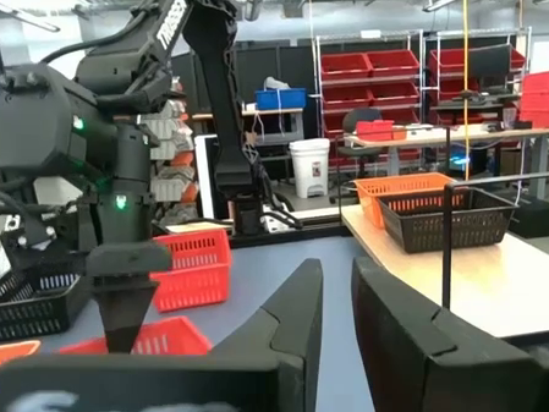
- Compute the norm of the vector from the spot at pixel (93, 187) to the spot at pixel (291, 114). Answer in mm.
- ~3348 mm
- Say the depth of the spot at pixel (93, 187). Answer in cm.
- ~33.5 cm
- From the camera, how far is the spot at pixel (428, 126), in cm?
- ~255.9 cm
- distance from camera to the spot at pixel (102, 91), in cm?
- ~33.5 cm
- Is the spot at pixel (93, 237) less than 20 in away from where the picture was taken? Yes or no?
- Yes
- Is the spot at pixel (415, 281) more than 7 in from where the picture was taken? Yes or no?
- Yes
